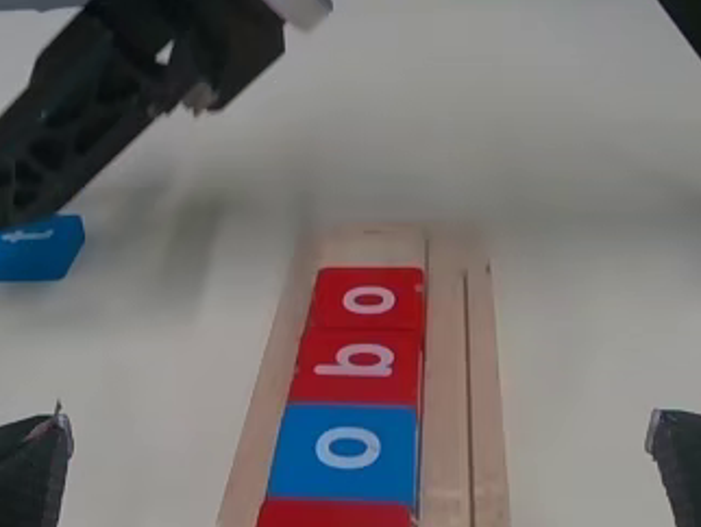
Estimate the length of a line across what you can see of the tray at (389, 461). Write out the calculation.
Real span ≈ 6.4 cm
Endpoints: (234, 461), (503, 461)
Apparent span = 503 - 234 = 269 px
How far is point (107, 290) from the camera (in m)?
0.293
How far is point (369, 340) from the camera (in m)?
0.240
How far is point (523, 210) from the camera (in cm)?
31.9
